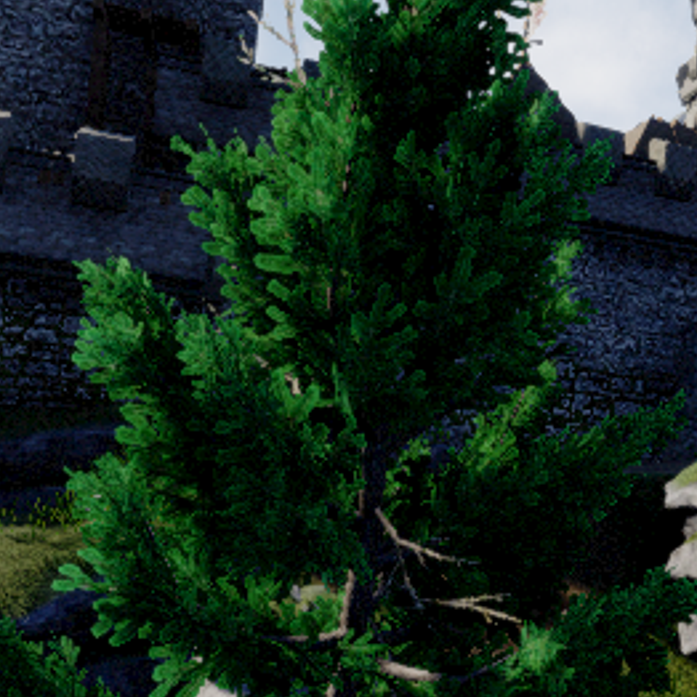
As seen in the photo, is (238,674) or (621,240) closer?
(238,674)

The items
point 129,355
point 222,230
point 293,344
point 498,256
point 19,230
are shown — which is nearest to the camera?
point 129,355

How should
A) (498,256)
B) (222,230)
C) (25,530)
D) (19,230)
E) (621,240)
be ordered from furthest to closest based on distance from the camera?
1. (621,240)
2. (19,230)
3. (25,530)
4. (222,230)
5. (498,256)

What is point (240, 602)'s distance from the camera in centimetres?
439

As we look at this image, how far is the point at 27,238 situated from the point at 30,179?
1.53 m

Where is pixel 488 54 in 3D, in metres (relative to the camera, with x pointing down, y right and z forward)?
(-1.70, 0.85, 5.12)

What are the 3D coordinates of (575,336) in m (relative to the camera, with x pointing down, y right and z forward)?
(-0.36, 8.37, 30.21)

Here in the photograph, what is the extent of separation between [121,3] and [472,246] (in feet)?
94.8

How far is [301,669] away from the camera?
4336 mm

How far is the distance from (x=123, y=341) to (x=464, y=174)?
1.87 metres

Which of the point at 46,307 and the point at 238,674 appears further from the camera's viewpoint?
the point at 46,307

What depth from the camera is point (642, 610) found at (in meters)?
3.38

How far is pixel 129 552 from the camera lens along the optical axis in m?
3.79

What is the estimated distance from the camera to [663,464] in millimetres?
23498

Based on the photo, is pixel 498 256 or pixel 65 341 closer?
pixel 498 256

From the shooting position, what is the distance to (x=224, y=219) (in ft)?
15.4

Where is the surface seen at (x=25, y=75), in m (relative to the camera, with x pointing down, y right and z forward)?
(-8.32, -9.80, 29.51)

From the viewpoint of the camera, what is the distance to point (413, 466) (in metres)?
5.77

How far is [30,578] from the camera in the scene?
14.4 metres

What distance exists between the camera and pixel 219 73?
2767 centimetres

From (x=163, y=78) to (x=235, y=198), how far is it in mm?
24405

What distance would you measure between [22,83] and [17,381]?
1051 cm

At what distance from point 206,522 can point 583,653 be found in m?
1.90
